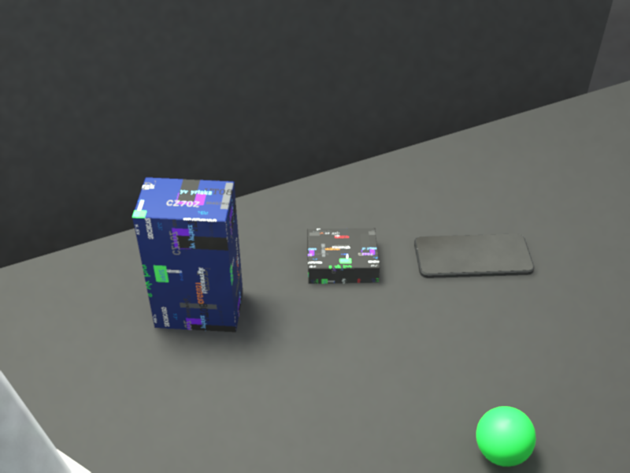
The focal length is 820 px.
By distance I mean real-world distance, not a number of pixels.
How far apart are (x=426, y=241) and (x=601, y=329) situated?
0.232 m

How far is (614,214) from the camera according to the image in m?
1.083

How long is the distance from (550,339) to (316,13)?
0.568 metres

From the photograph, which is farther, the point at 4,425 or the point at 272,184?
the point at 272,184

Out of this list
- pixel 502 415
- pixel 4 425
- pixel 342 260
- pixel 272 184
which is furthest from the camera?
pixel 272 184

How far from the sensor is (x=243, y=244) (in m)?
1.037

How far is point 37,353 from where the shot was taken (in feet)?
2.986

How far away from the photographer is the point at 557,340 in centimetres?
92.8

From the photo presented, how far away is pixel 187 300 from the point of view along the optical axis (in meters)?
0.900

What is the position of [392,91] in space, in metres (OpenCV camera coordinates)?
(0.127, -0.236, 1.341)

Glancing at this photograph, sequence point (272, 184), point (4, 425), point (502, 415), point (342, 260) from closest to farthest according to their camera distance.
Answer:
point (4, 425) → point (502, 415) → point (342, 260) → point (272, 184)

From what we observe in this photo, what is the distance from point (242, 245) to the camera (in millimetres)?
1036

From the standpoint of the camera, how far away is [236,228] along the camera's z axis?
2.935 ft

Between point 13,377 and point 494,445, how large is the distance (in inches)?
20.07

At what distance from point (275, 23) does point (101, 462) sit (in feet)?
2.122

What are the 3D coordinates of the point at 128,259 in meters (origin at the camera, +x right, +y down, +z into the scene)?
(-0.231, 0.029, 1.016)

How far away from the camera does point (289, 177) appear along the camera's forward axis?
1.363m

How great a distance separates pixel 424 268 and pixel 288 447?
292mm

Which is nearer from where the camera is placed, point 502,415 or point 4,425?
point 4,425

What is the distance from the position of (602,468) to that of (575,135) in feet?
1.827

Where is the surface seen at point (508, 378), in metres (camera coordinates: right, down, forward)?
(0.210, 0.153, 0.890)

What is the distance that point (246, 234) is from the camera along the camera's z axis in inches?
41.35
